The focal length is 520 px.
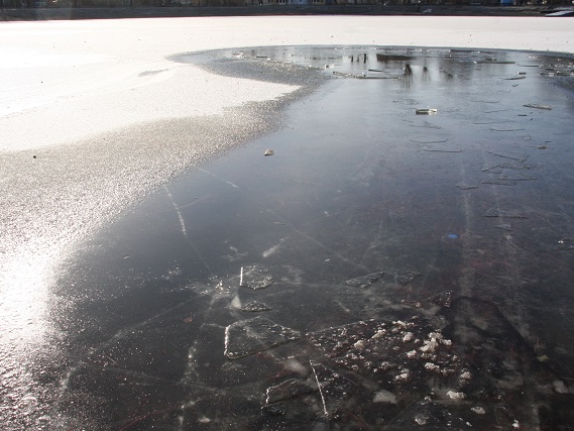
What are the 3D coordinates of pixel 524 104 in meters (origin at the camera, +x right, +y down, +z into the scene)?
(3.79, -1.77, 8.22)

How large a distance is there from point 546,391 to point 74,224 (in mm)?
3388

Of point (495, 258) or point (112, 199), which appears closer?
point (495, 258)

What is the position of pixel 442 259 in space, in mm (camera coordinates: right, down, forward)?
(1054, 301, 3491)

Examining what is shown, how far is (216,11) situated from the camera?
153 feet

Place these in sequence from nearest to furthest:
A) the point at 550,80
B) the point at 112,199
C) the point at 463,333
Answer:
the point at 463,333
the point at 112,199
the point at 550,80

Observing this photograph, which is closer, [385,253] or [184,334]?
[184,334]

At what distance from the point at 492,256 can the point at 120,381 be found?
250cm

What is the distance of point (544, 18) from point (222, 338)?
1550 inches

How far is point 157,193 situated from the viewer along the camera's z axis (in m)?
4.68

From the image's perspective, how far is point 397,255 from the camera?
11.7 ft

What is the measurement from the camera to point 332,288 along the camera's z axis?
3183 mm

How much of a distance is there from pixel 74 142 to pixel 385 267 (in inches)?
175

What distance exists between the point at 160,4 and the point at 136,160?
54.1m

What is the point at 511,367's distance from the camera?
2.48m

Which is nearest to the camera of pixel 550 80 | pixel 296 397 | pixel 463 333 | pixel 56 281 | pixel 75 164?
pixel 296 397

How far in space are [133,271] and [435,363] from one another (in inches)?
77.4

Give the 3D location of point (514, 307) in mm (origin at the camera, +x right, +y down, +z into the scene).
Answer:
(1308, 527, 2951)

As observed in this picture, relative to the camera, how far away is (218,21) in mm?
37578

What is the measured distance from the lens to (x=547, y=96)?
8.93 m

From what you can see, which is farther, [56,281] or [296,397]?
[56,281]

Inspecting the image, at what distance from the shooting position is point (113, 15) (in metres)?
43.9

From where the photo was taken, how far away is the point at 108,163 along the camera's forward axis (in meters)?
5.45
